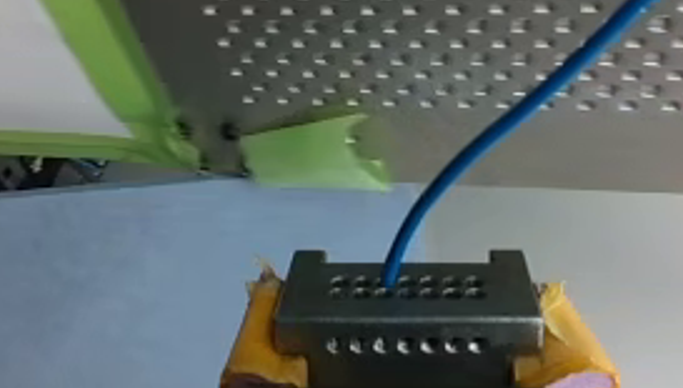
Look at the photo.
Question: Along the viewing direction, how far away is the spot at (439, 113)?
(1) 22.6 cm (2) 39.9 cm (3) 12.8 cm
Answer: 2

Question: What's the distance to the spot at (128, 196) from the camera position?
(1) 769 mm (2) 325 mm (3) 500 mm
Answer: 3

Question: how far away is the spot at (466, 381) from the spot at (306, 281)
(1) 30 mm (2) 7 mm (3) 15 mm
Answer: 1

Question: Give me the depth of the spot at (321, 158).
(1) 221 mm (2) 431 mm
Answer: 2

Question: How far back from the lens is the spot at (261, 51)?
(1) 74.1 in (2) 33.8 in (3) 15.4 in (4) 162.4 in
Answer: 3

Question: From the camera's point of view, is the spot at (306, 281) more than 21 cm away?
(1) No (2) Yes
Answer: 1

